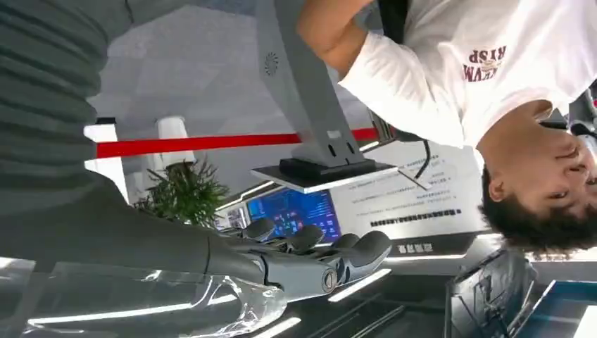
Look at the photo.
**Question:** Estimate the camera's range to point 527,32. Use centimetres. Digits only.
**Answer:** 57.6

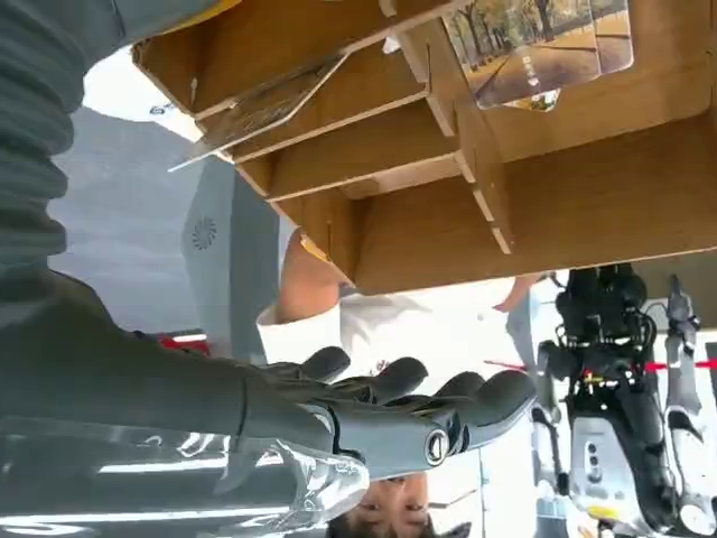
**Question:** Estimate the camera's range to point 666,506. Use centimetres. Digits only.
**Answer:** 151.6

